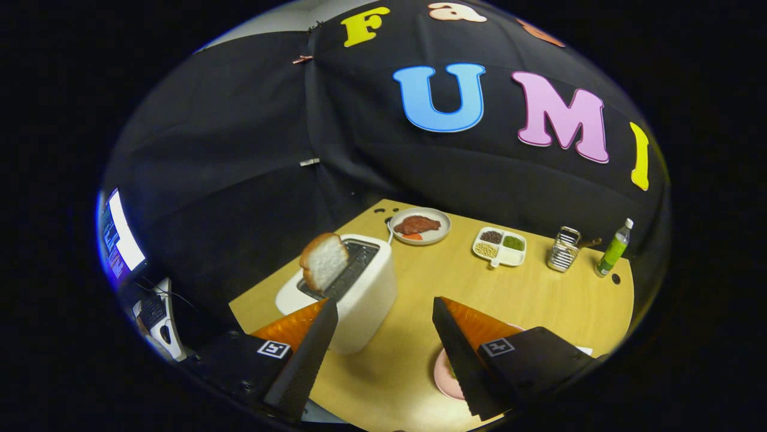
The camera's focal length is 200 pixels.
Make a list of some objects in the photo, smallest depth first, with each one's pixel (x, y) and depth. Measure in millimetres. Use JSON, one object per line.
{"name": "white toaster", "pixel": [365, 293], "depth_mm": 258}
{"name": "bread slice", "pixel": [326, 257], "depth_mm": 258}
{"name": "white divided tray", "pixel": [506, 256], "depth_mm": 464}
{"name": "blue letter U", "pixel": [418, 107], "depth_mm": 600}
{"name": "white plate", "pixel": [431, 237], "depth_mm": 605}
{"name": "brown cooked meat", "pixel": [413, 224], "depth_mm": 649}

